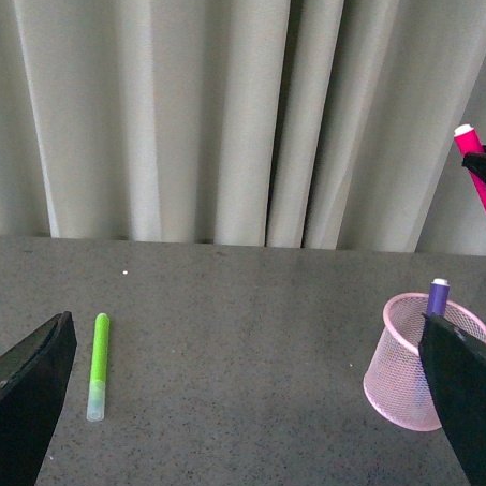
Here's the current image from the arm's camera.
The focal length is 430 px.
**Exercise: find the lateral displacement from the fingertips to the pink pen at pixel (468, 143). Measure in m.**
My estimate is 0.174 m to the right.

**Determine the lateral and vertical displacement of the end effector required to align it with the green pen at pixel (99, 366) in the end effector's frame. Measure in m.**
Shift 0.115 m to the left and 0.256 m down.

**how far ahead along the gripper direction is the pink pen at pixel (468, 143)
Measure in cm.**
Still 21.1 cm.

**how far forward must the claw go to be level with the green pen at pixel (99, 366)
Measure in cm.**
23.3 cm forward.

